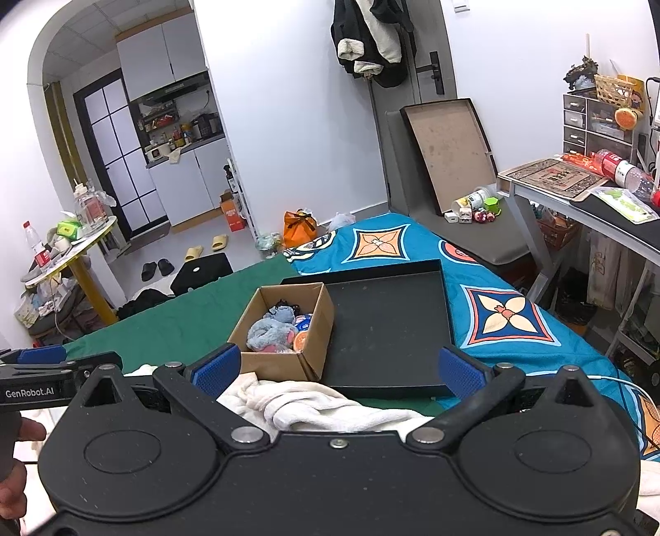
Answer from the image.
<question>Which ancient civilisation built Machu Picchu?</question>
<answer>The Inca</answer>
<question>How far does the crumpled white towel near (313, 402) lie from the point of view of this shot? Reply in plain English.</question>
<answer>Judging by eye, the crumpled white towel near (313, 402) is 41.8 cm from the camera.</answer>
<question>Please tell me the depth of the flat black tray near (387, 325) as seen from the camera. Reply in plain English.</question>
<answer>Seen from the camera, the flat black tray near (387, 325) lies at a depth of 60.0 cm.</answer>
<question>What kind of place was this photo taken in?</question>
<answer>A small, cluttered home</answer>
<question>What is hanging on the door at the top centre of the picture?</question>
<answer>A black and white jacket</answer>
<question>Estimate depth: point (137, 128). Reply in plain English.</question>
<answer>The estimated depth of point (137, 128) from the camera is 239.7 cm.</answer>
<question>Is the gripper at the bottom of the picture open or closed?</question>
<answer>The gripper is open.</answer>
